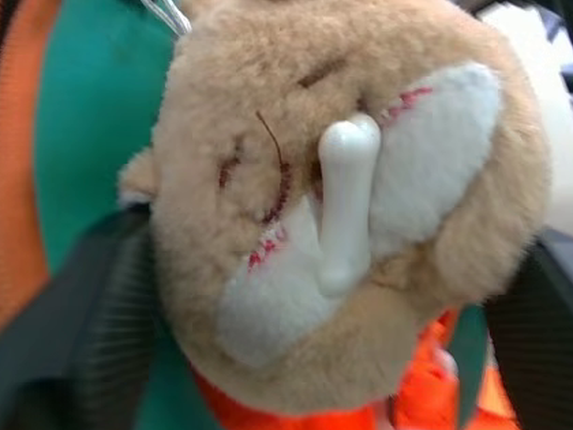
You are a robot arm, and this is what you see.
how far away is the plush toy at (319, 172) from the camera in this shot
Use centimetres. 8.0 centimeters
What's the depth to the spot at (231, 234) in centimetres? 7.8 centimeters
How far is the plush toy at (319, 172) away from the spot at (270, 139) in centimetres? 0.9 centimeters
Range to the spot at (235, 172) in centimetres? 7.9 centimeters
